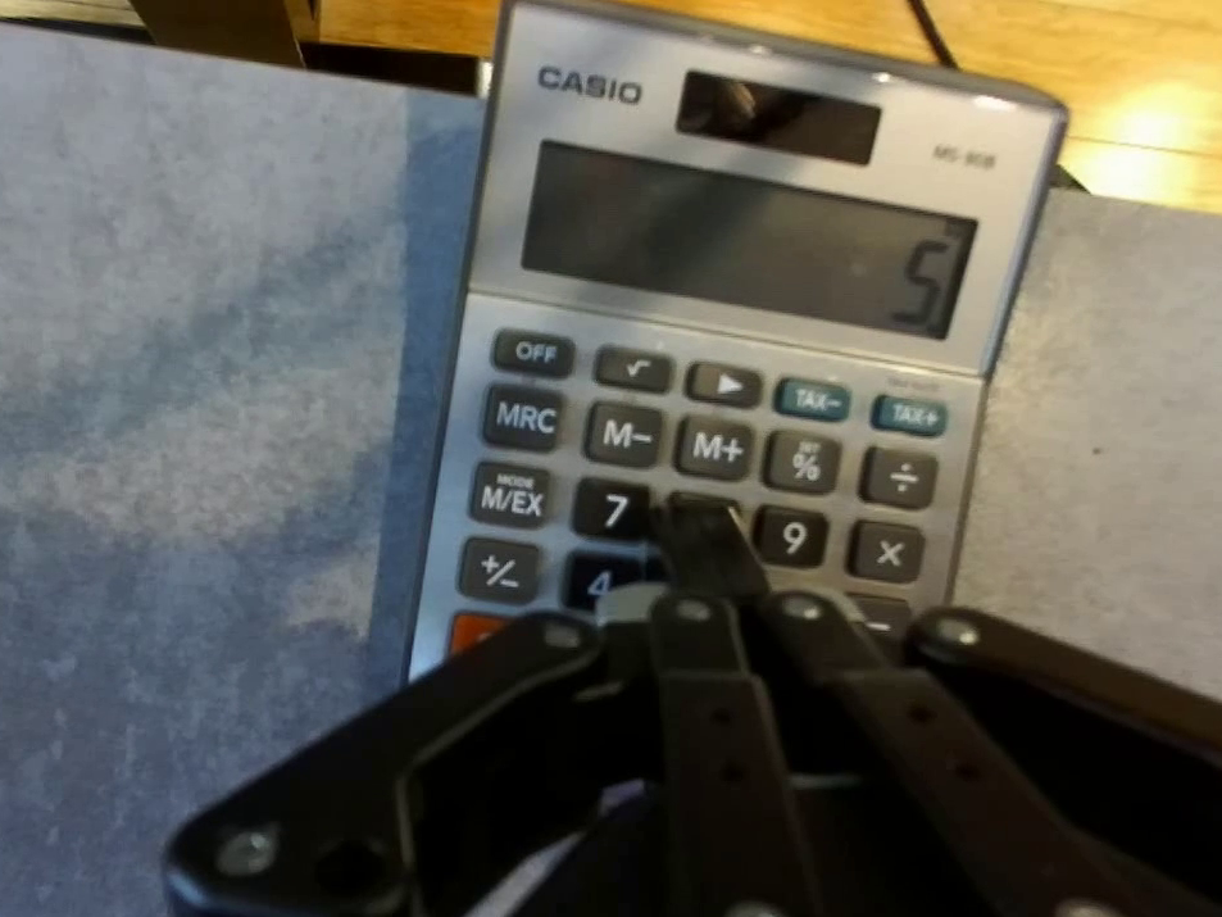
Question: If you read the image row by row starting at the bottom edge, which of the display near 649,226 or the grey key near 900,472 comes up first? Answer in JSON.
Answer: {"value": "the grey key"}

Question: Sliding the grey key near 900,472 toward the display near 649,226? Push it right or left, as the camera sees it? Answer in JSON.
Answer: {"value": "left"}

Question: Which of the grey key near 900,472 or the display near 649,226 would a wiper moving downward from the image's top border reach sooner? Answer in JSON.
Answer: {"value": "the display"}

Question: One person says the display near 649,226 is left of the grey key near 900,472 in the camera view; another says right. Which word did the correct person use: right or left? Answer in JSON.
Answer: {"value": "left"}

